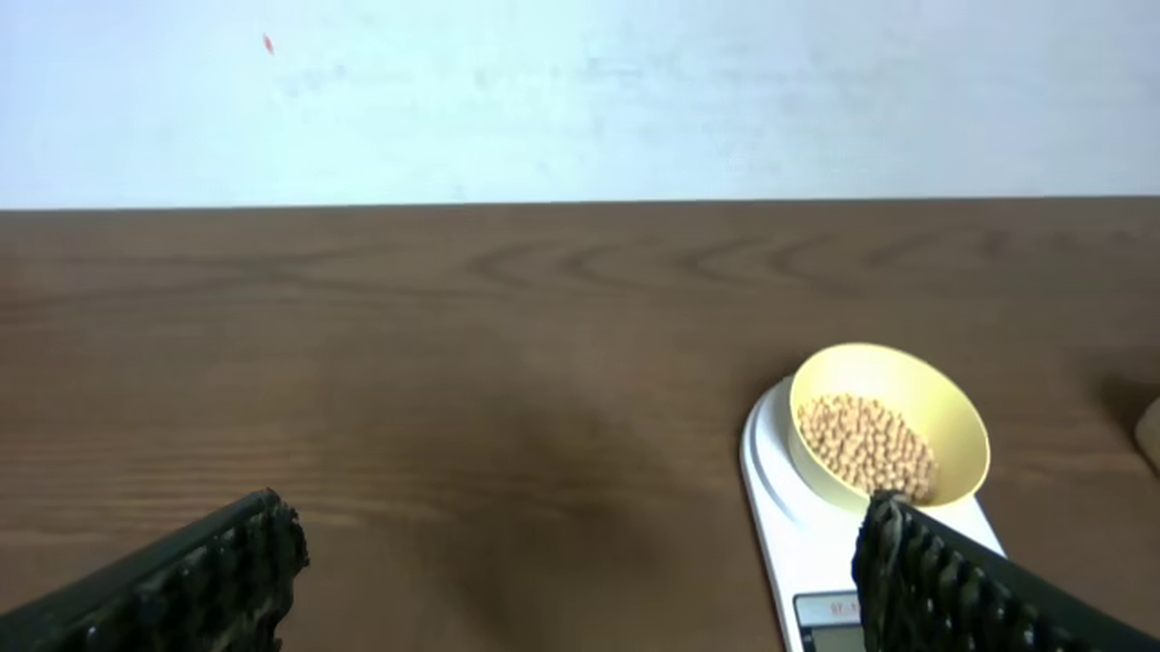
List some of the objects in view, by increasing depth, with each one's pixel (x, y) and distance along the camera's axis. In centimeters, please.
1. white kitchen scale: [807, 542]; 36.6 cm
2. beige object: [870, 446]; 38.4 cm
3. yellow bowl: [927, 399]; 39.2 cm

